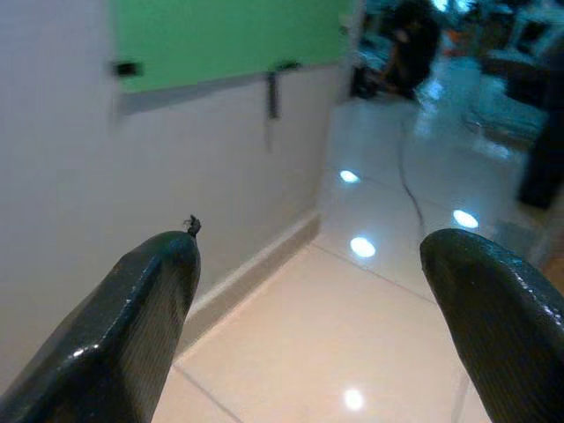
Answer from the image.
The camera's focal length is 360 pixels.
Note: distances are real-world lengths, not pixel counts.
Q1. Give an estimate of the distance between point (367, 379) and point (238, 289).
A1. 0.368 m

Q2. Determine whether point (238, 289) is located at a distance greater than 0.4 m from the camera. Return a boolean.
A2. True

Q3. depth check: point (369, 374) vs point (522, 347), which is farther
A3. Point (369, 374)

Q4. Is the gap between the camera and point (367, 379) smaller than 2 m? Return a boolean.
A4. True

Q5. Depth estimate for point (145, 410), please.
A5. 0.069 m

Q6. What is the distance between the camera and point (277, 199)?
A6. 0.946 m

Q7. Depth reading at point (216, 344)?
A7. 0.838 m

